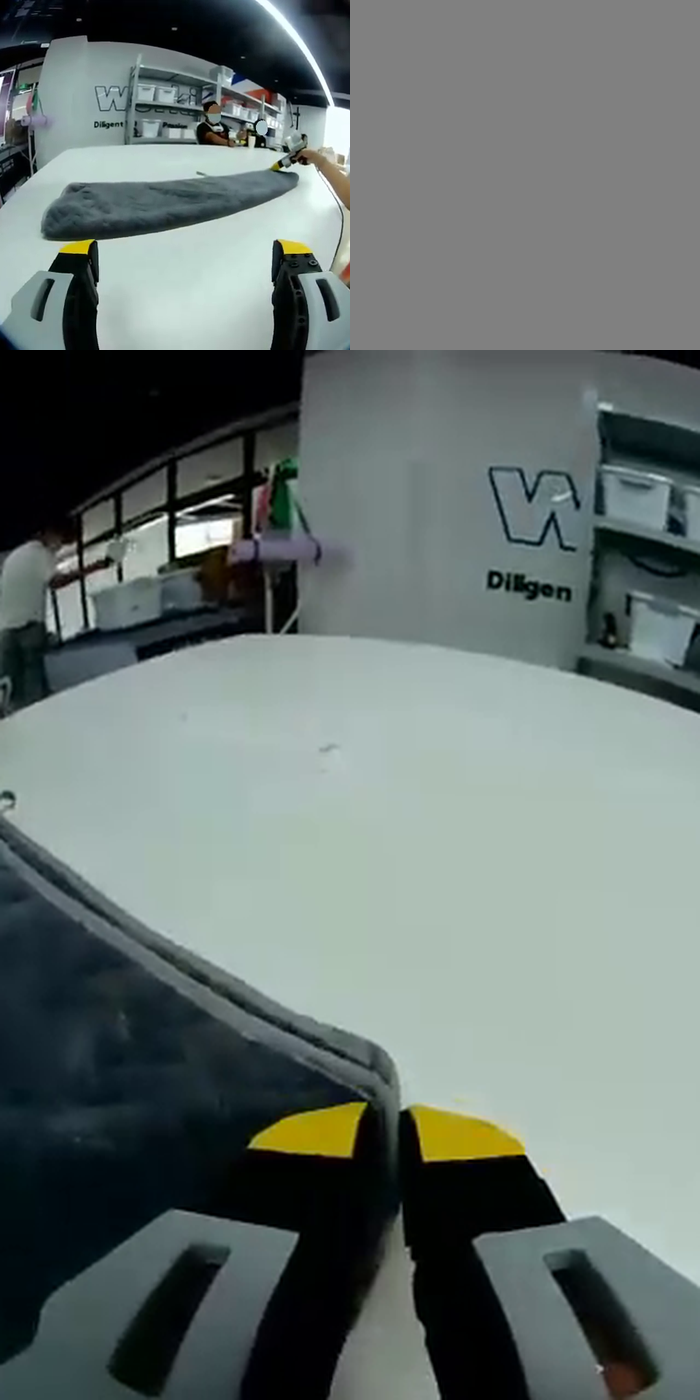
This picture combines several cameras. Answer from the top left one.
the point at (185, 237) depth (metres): 0.204
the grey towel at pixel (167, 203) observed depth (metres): 0.253
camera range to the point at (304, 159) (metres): 0.450
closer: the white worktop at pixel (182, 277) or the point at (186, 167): white worktop at pixel (182, 277)
